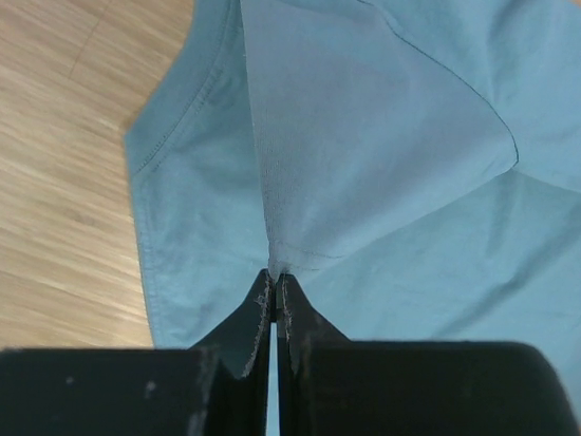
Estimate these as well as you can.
What's the distance to pixel column 320, row 292 from the camera position? Answer: around 12.9 inches
How far is pixel column 226, row 289 from where the picture was taken? Answer: around 12.0 inches
distance from camera to pixel column 67, row 39? Answer: around 9.4 inches
Straight-line distance, pixel column 67, row 39 to pixel column 374, row 141? Answer: around 7.8 inches
Straight-line distance, pixel column 320, row 292 to pixel column 139, row 164? Answer: around 6.5 inches
Compute the norm of the vector from pixel column 226, row 289 to pixel column 4, row 210. Answer: around 6.0 inches
which is deeper pixel column 374, row 141 or pixel column 503, row 249 Answer: pixel column 503, row 249
